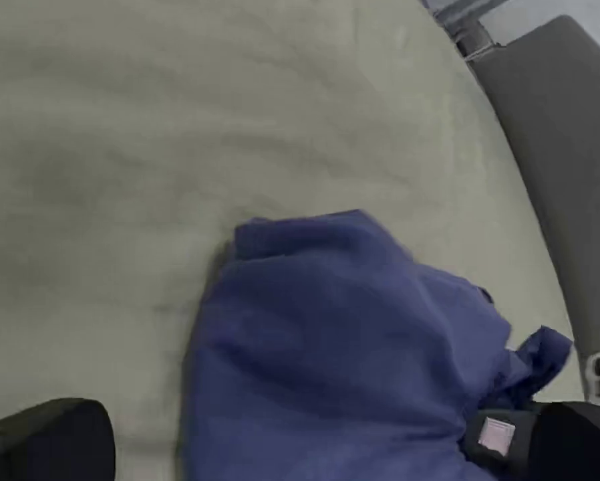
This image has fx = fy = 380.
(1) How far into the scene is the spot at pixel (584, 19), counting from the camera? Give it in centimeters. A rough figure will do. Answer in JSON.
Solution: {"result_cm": 591}
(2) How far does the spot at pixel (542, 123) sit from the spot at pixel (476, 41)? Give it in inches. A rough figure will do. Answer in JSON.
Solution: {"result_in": 278}
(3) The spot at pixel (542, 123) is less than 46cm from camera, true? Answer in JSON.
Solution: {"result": false}
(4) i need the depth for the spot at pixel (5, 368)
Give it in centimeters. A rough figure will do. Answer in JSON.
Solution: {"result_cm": 8}
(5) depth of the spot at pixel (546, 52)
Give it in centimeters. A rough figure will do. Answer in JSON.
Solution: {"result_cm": 110}
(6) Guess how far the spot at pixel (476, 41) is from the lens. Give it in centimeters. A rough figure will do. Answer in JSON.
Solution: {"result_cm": 644}
